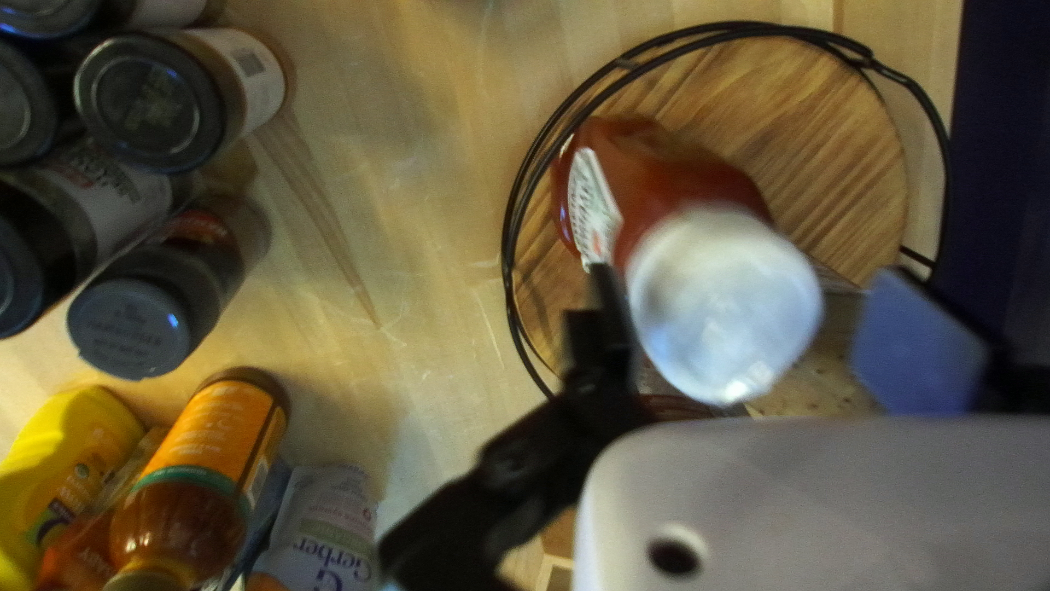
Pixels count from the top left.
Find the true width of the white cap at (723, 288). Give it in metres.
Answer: 0.056 metres or so.
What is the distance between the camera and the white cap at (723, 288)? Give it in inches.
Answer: Its depth is about 6.0 inches.
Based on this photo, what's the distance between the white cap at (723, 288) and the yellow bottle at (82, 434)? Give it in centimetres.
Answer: About 34.0 centimetres, straight-line.
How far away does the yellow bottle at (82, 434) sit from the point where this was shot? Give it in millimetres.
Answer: It's roughly 311 millimetres from the lens.
